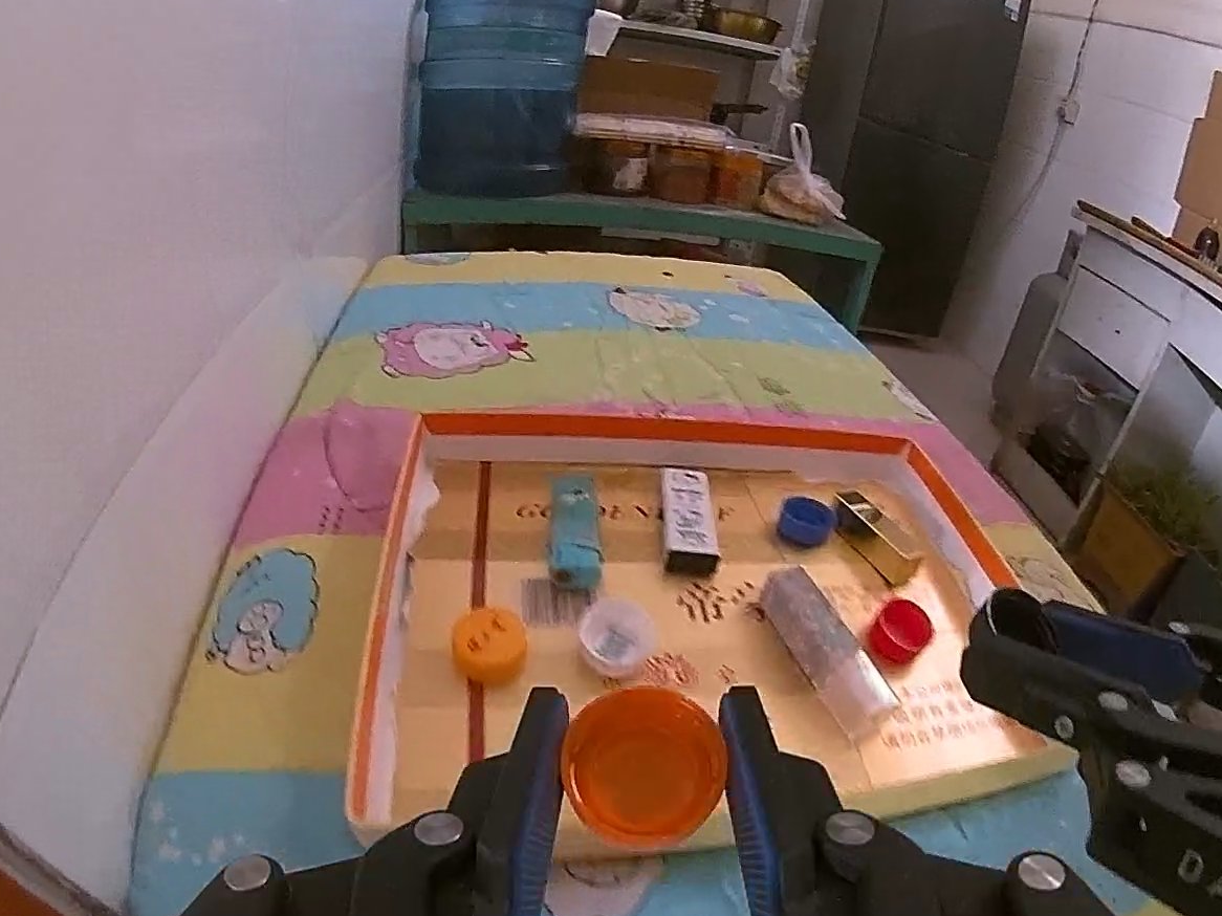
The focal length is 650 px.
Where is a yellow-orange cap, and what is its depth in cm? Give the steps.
Location: (487, 637)
Endpoints: (451, 646), (527, 646)
Size in the image = 527 - 451 = 76 px
Actual size: about 3.0 cm
Distance from the camera = focal length * actual size / size in the image = 650 * 3.0 / 76 = 25.7 cm
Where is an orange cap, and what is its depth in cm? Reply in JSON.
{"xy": [645, 760], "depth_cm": 11.8}
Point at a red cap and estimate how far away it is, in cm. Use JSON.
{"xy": [901, 628], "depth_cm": 29.1}
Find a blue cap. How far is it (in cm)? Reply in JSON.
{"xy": [808, 519], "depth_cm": 34.6}
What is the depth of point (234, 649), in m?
0.23
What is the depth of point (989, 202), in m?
1.92
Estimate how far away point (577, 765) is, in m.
0.11
